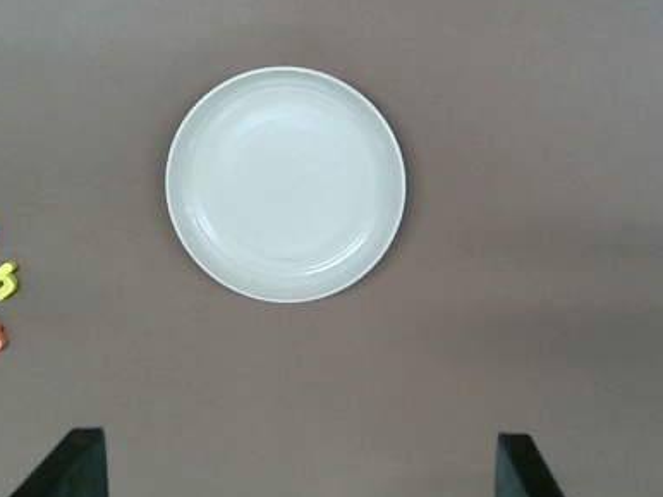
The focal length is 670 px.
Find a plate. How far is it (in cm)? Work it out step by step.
Pixel: (284, 177)
Edges: (165, 184), (404, 184)
Span in pixels = 404 - 165 = 239 px
Physical span: about 19.9 cm
Depth = focal length * physical span / span in pixels = 670 * 19.9 / 239 = 55.8 cm
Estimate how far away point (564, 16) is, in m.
0.546
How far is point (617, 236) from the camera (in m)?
0.581
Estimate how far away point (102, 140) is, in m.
0.570
